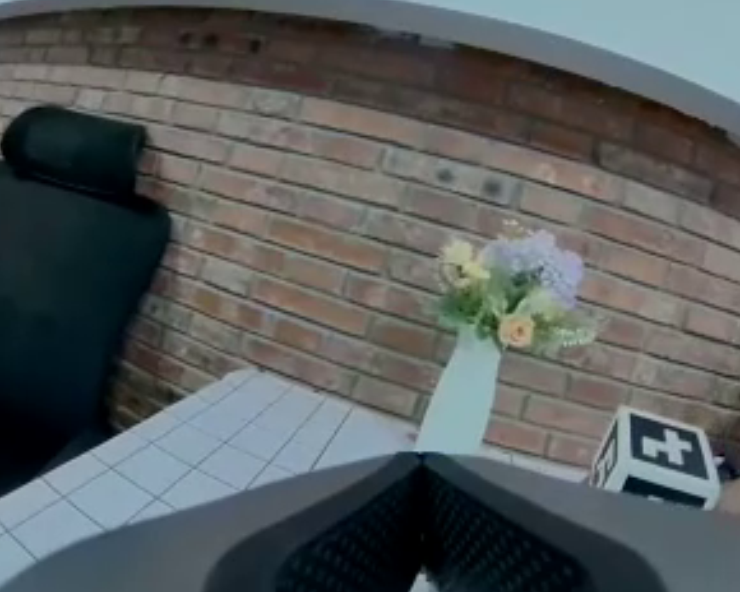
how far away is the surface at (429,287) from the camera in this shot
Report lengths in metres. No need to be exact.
0.66 m
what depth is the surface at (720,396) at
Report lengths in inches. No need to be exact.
22 in
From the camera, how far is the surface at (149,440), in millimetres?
449 mm
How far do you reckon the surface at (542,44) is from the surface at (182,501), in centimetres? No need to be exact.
76 cm
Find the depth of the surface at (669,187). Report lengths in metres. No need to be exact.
0.54 m
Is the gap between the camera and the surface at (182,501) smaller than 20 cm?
no
